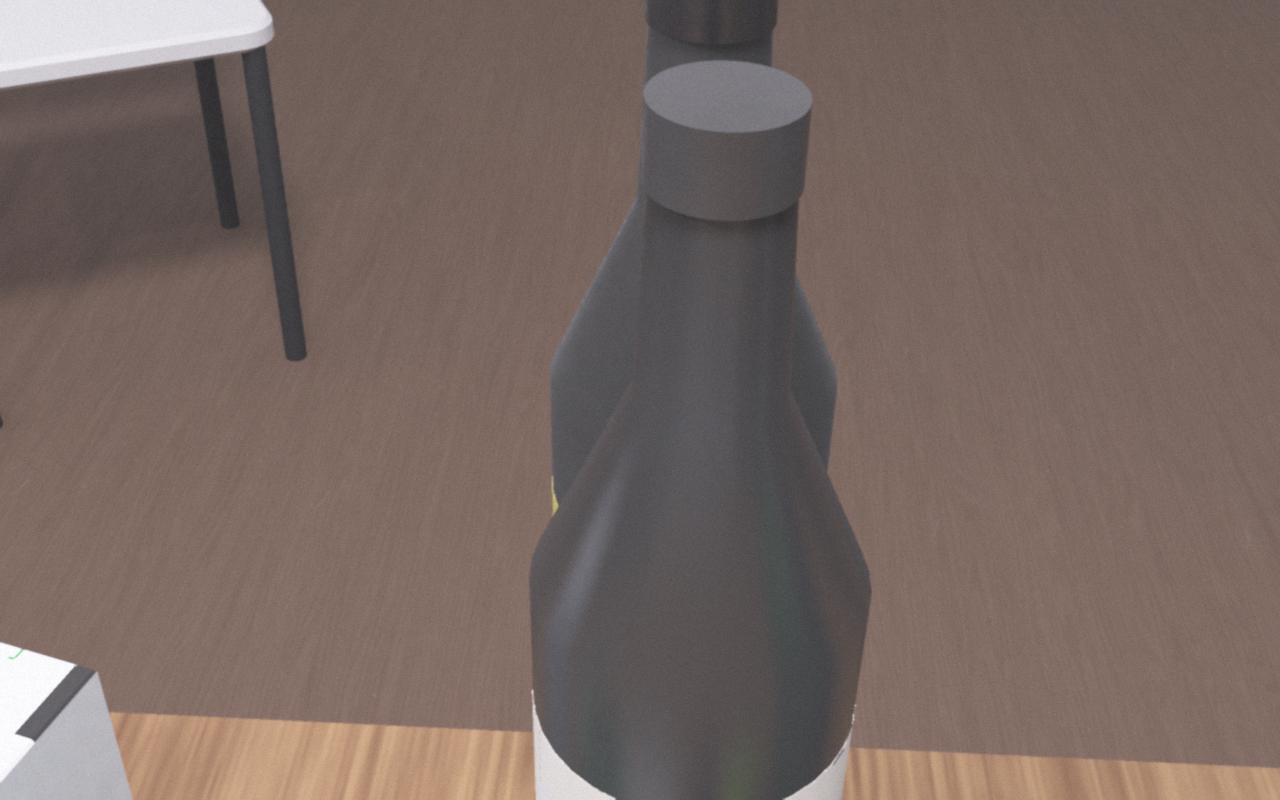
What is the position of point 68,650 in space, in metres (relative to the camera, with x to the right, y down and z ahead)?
(-0.586, 0.257, 1.536)

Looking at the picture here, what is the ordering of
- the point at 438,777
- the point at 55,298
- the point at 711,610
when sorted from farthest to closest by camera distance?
the point at 55,298
the point at 438,777
the point at 711,610

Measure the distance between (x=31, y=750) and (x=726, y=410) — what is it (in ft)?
0.670

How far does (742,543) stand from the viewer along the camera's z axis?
0.296m

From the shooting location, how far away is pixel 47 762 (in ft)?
1.236

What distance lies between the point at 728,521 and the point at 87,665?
1.377 meters

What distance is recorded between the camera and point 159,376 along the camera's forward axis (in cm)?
192.9

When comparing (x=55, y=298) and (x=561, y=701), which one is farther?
(x=55, y=298)

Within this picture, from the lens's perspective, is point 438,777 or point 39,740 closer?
point 39,740

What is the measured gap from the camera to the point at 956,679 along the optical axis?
152.7cm

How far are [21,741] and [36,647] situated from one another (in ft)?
4.170

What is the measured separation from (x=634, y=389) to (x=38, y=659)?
194 millimetres

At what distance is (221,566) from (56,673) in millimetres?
1297

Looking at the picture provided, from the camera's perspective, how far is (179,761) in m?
0.523

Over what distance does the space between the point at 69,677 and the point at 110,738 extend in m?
0.025

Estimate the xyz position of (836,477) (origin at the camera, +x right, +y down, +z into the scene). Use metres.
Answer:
(0.235, 0.093, 1.788)

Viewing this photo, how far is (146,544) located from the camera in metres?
1.669

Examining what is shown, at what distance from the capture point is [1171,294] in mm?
2138

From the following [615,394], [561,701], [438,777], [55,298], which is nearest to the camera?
[561,701]

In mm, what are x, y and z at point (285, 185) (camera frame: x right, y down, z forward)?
(-556, -337, 2351)

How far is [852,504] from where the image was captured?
5.735ft

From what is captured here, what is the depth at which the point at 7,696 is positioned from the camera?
0.381 meters

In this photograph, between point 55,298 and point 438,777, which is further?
point 55,298
